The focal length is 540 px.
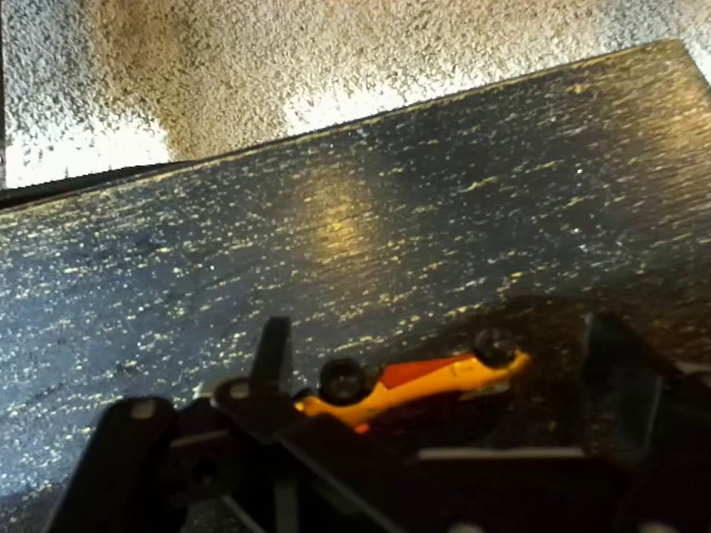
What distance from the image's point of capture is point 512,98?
0.720ft

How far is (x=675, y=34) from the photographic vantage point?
0.78 meters

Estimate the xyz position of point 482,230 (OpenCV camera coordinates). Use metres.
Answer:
(0.046, -0.013, 0.198)

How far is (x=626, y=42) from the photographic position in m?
0.77

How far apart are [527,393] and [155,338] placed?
12.3 cm

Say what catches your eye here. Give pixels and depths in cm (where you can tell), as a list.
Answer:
- black coffee table (193,274): 18.5 cm
- toy car (430,387)

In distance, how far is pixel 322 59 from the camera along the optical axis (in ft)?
2.37

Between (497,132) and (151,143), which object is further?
(151,143)

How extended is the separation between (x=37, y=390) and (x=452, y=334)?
13.5 cm

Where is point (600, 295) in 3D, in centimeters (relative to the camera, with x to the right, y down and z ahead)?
(8.5, 1.0, 19.2)

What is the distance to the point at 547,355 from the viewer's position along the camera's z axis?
0.18 metres

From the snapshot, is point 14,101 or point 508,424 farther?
point 14,101

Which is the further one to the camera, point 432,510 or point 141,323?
point 141,323

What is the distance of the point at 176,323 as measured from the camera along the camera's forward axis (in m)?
0.18

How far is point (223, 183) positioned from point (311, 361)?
73 mm

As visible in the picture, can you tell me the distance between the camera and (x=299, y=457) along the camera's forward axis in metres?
0.09

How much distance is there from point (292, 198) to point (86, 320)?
0.268 feet

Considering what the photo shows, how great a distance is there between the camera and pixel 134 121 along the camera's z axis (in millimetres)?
662
